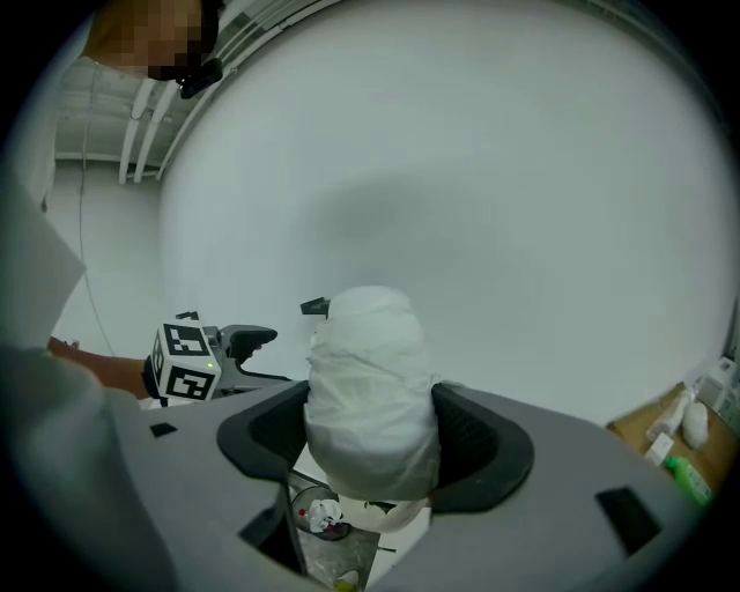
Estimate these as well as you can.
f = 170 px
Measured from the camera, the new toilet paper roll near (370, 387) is 0.087 meters away.
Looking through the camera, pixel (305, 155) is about 0.368 meters away.
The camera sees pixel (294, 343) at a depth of 0.487 meters.
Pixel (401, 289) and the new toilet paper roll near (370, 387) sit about 0.282 meters from each other.
